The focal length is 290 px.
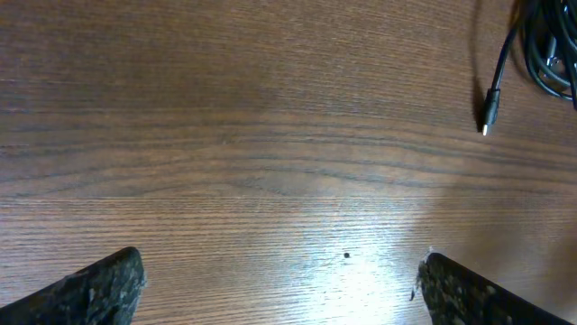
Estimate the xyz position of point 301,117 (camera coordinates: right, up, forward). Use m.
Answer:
(0.006, 0.023, 0.151)

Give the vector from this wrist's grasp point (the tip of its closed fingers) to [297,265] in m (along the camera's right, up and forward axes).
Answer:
(0.006, -0.023, 0.067)

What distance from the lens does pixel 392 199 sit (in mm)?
175

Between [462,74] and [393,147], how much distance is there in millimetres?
65

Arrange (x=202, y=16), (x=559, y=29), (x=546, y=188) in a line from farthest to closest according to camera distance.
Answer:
(x=546, y=188) → (x=559, y=29) → (x=202, y=16)

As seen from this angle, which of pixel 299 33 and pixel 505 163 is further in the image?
pixel 505 163

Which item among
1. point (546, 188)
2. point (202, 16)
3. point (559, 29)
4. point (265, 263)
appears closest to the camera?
point (202, 16)

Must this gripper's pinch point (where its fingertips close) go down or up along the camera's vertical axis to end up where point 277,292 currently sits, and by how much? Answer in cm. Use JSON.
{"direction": "down", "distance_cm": 3.8}

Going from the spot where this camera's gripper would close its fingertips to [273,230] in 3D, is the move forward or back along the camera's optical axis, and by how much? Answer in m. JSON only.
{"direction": "forward", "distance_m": 0.060}

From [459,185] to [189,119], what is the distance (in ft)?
0.558

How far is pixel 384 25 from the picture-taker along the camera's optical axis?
0.157 m

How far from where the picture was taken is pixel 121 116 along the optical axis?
0.126m

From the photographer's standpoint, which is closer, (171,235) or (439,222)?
(171,235)

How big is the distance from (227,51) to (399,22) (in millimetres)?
96

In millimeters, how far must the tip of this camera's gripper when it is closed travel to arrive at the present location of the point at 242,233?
60

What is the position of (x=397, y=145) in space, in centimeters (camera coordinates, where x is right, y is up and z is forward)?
(6.3, 1.0, 17.1)

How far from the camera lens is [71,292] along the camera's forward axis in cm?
6.4

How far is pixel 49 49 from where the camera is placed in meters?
0.115

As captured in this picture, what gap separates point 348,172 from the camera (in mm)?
164

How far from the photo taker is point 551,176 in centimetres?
21.7

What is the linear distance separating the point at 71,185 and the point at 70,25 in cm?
6.5

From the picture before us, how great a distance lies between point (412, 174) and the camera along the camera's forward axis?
177 millimetres

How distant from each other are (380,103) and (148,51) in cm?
11.9

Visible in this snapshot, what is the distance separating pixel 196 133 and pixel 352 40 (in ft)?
0.305

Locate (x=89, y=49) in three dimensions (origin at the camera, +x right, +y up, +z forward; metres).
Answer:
(-0.082, 0.047, 0.119)

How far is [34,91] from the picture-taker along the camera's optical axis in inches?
4.54

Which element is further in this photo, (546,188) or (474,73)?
(546,188)
